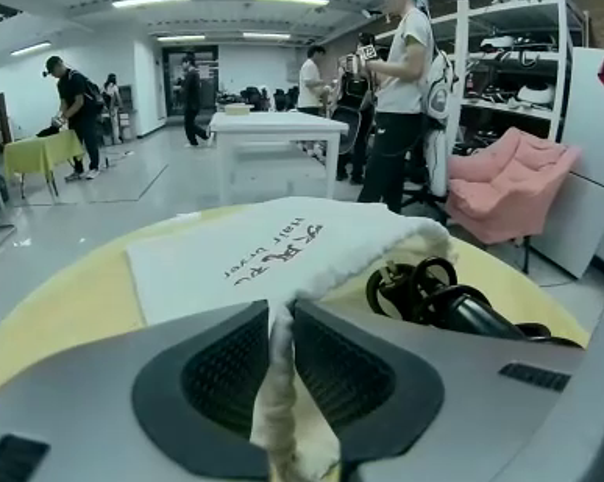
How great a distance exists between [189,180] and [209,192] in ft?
1.577

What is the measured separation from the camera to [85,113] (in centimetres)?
191.7

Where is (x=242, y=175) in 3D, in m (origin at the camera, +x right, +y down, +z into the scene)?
(-0.275, -0.301, 1.038)

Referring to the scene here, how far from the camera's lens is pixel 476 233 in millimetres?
1341

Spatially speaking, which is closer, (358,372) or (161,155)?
(358,372)

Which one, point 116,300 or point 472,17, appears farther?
point 472,17

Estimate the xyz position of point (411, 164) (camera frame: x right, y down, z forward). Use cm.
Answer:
(92.0, -60.2, 180.8)

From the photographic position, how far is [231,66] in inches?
168.71

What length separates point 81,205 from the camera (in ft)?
5.795

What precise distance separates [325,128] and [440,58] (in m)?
0.816

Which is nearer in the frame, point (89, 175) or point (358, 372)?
point (358, 372)

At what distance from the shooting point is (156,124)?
4.808 metres

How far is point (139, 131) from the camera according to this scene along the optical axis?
4.372 m

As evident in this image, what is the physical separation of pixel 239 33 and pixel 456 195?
5.678 metres

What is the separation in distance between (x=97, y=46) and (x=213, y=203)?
17.325 feet

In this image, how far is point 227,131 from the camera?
85.2 centimetres

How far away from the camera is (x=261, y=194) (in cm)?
208.1
